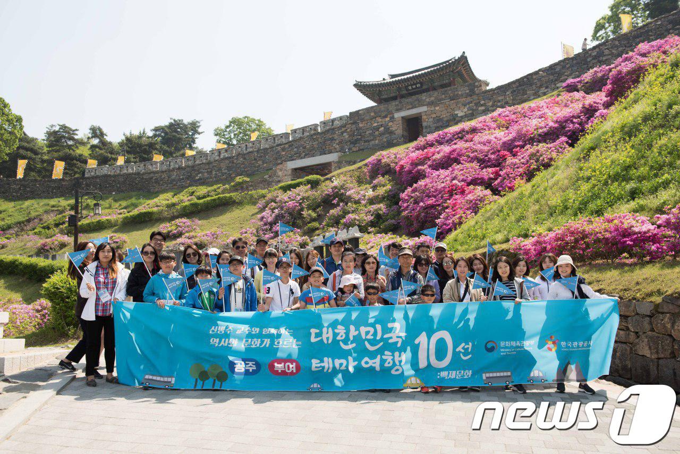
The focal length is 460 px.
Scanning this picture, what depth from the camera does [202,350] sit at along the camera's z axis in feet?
18.3

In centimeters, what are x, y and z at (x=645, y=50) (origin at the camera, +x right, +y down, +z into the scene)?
(1171, -678, 1747)

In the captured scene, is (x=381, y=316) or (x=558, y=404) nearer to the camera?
(x=558, y=404)

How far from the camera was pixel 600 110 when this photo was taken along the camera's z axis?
14.4 metres

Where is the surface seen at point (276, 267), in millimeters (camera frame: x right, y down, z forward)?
(-941, 602, 6746)

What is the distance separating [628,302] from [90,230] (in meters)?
32.5

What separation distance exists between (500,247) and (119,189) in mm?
37550

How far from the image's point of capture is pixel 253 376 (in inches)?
213

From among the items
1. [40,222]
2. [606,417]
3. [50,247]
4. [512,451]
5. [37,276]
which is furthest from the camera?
[40,222]

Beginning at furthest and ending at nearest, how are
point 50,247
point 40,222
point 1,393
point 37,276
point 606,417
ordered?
point 40,222, point 50,247, point 37,276, point 1,393, point 606,417

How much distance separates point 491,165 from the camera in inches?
618

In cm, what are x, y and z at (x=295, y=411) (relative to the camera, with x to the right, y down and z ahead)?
(-45, 184, 455)

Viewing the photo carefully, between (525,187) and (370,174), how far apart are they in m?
10.1

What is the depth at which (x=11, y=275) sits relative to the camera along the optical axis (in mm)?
20641

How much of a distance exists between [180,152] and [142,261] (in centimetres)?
5336

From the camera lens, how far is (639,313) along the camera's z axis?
5609 mm

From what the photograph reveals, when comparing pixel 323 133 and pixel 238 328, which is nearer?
pixel 238 328

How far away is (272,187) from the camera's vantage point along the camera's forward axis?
27.8 m

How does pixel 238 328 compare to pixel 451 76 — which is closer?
pixel 238 328

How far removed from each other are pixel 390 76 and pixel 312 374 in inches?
1168

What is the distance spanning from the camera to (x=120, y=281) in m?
6.06

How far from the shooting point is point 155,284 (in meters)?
5.88

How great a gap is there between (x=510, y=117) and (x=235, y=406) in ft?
58.5
